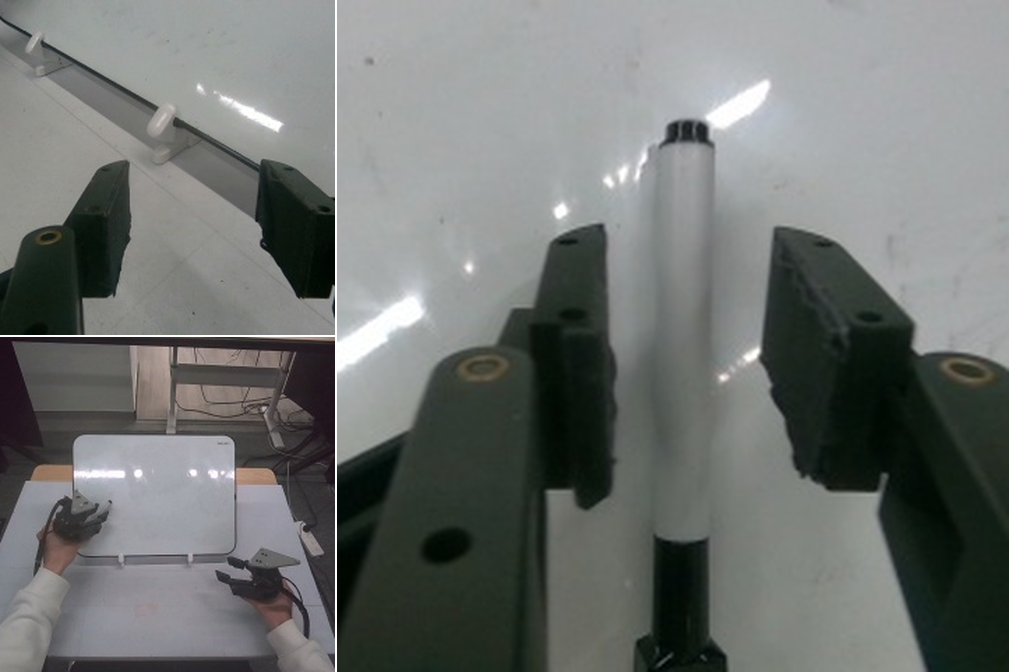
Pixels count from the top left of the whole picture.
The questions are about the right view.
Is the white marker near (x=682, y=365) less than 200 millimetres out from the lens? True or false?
true
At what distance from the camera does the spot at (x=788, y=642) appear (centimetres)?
around 12.3 centimetres
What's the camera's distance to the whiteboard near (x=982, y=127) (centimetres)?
around 14.3 centimetres
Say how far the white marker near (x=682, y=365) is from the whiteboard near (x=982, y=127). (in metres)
around 0.095 metres
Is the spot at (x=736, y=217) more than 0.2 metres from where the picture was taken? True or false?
false
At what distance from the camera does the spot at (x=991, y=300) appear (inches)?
around 5.6 inches
